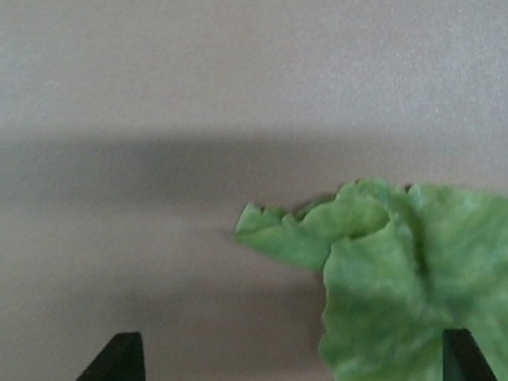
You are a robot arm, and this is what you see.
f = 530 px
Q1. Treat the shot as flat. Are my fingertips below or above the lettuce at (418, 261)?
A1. below

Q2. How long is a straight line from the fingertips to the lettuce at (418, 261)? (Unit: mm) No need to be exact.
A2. 69

